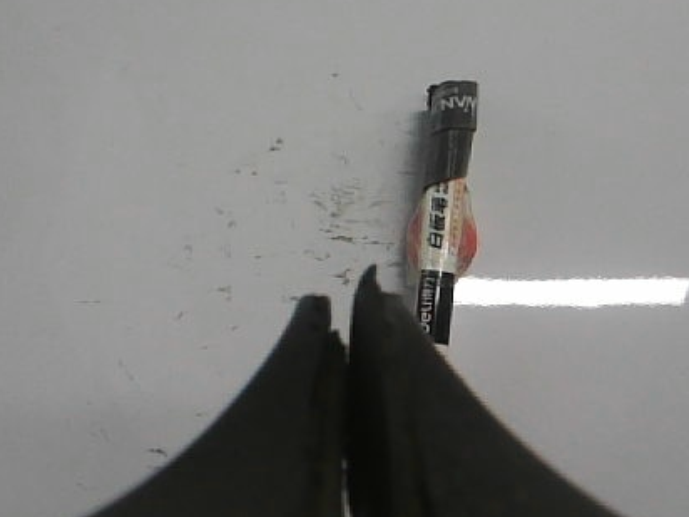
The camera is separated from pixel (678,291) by 13.8 inches.
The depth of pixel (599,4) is 14.3 inches.
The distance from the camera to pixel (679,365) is 13.7 inches.
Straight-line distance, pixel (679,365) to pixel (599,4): 6.4 inches.
